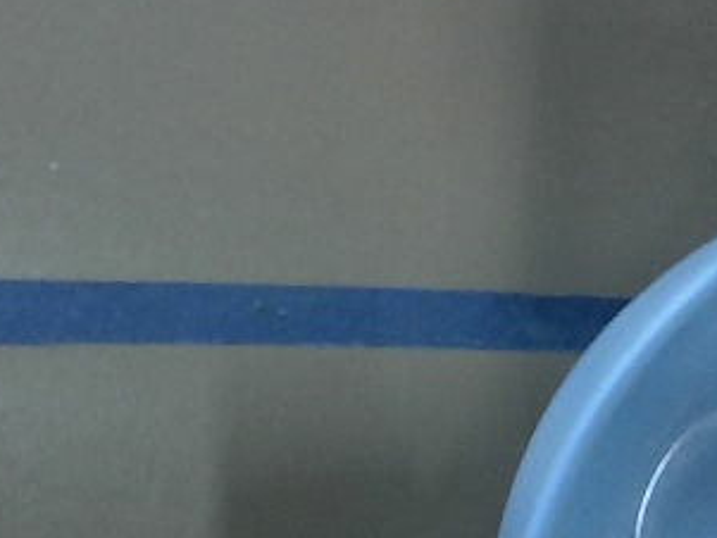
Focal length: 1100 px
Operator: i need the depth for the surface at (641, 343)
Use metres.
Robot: 0.166
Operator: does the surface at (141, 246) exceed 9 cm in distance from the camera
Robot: Yep.
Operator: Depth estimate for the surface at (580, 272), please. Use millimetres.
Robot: 197
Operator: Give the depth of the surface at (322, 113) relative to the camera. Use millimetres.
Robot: 189
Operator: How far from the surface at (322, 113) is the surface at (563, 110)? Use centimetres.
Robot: 4.3
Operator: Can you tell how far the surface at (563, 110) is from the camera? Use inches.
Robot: 7.7
